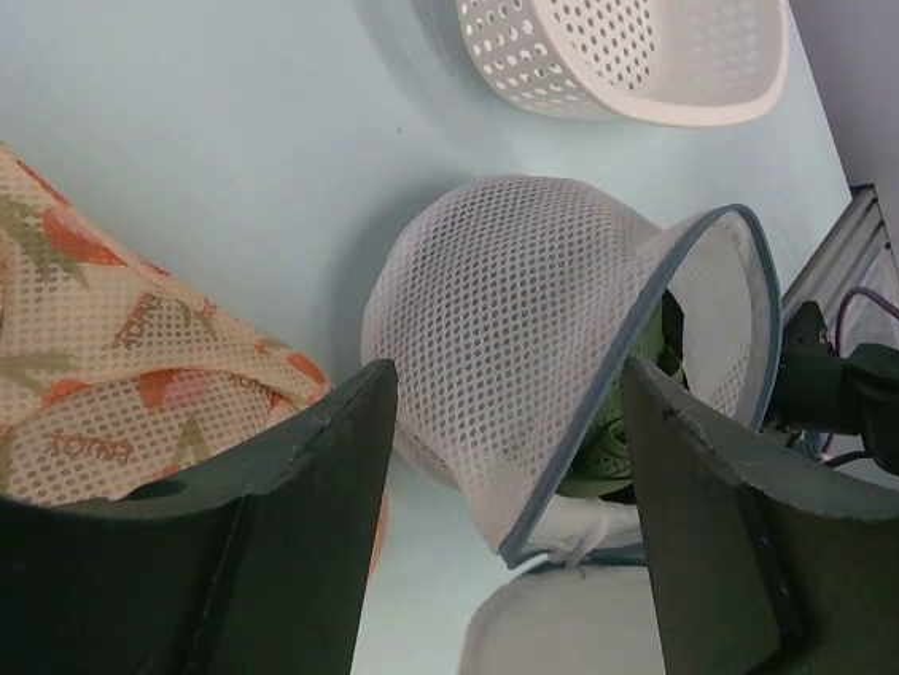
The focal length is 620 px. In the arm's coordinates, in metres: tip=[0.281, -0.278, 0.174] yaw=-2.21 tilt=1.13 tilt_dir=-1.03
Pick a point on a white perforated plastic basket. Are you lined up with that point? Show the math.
White perforated plastic basket: at (645, 15)
Spot straight below the gripper: (297, 369)
Gap right in the picture ≈ 0.252 m
Gap up in the picture ≈ 0.257 m
Picture right, in the arm's axes = (cos(yaw), sin(yaw)) = (cos(-2.21), sin(-2.21)) = (-0.597, -0.803)
Picture up, in the arm's axes = (-sin(yaw), cos(yaw)) = (0.803, -0.597)
Move = gap right · picture right + gap up · picture up = 0.252 · (-0.597, -0.803) + 0.257 · (0.803, -0.597) = (0.056, -0.356) m
Target = tip + move = (0.281, -0.278) + (0.056, -0.356) = (0.337, -0.634) m
Length of the move = √(0.056² + (-0.356)²) = 0.360 m
Lined up (within 0.02 m)? 0.360 ≥ 0.02, so no
